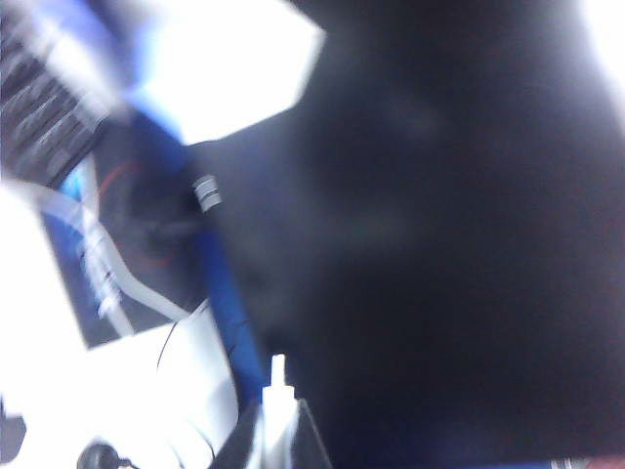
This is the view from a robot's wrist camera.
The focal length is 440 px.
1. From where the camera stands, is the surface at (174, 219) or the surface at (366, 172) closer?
surface at (366, 172)
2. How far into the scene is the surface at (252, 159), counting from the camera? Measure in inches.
16.4
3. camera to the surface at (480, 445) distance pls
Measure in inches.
15.0
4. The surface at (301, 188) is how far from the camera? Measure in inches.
15.8
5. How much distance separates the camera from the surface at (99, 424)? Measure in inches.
15.3
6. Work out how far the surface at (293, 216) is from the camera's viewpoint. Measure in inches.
16.1
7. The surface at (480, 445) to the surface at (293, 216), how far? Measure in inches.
10.1
